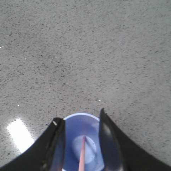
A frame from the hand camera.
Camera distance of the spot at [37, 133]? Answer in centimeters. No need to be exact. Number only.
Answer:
33
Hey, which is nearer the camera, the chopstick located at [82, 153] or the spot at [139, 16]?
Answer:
chopstick located at [82, 153]
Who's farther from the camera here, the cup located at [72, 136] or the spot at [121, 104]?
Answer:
spot at [121, 104]
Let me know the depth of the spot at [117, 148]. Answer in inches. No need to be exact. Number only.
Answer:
3
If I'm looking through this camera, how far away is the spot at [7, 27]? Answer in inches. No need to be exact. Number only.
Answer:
17
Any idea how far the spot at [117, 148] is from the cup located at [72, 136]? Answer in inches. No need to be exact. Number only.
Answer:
10
